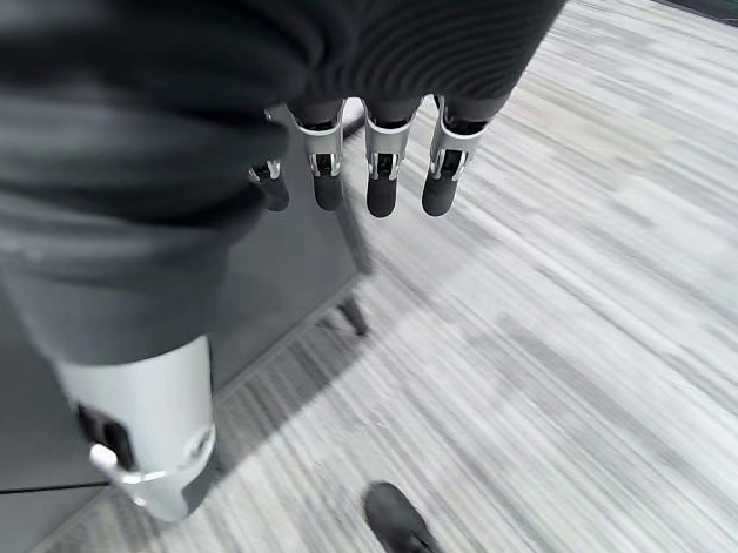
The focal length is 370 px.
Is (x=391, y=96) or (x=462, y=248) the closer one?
(x=391, y=96)

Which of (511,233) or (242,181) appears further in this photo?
(511,233)

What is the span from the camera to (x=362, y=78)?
0.077 m

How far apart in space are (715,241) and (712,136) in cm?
25.5

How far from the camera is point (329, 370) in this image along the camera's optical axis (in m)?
0.662

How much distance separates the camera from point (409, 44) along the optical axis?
2.86 inches

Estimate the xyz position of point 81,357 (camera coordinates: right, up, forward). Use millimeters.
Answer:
(-54, -15, 67)

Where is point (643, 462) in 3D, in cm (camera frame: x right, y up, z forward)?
(38.0, -25.8, 52.0)

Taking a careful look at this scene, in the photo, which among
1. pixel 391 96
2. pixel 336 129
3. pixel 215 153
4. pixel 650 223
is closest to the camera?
pixel 215 153

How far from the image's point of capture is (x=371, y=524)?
0.523 m

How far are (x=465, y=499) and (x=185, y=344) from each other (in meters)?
0.577

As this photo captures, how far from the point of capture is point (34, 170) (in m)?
0.050

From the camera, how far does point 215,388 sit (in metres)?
0.426

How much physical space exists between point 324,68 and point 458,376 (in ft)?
1.983

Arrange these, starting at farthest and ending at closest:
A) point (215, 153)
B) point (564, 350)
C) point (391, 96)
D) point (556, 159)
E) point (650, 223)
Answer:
1. point (556, 159)
2. point (650, 223)
3. point (564, 350)
4. point (391, 96)
5. point (215, 153)

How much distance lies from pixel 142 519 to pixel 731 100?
4.538 feet

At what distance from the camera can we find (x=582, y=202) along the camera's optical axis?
74.5 cm

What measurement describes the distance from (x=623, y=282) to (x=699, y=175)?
0.931 ft

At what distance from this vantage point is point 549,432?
556mm

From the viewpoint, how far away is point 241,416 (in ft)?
2.127

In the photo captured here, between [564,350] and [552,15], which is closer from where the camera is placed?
[552,15]

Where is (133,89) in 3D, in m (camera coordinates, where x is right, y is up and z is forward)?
(-0.032, 0.026, 0.051)

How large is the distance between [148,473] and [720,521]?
2.269 feet
